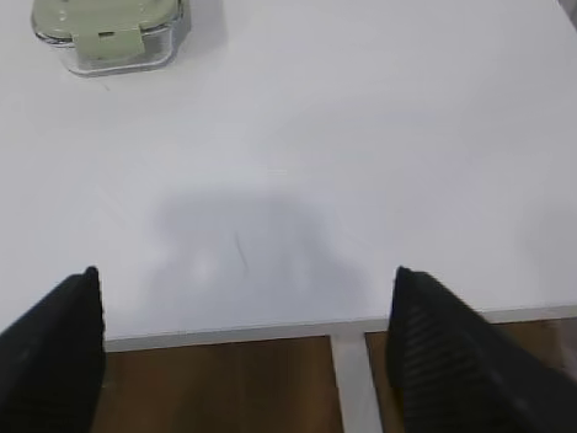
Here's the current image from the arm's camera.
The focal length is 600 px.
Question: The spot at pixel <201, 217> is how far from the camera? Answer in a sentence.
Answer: From where the picture was taken, the spot at pixel <201, 217> is about 372 mm away.

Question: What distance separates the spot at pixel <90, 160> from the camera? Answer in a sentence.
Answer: The picture puts the spot at pixel <90, 160> at a depth of 396 mm.

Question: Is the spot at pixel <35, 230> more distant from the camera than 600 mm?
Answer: nope

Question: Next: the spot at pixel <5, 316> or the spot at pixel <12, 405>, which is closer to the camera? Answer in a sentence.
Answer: Between the spot at pixel <5, 316> and the spot at pixel <12, 405>, the lens is nearest to the spot at pixel <12, 405>.

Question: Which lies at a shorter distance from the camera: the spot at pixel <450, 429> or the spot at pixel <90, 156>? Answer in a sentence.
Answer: Between the spot at pixel <450, 429> and the spot at pixel <90, 156>, the one closer to the camera is the spot at pixel <450, 429>.

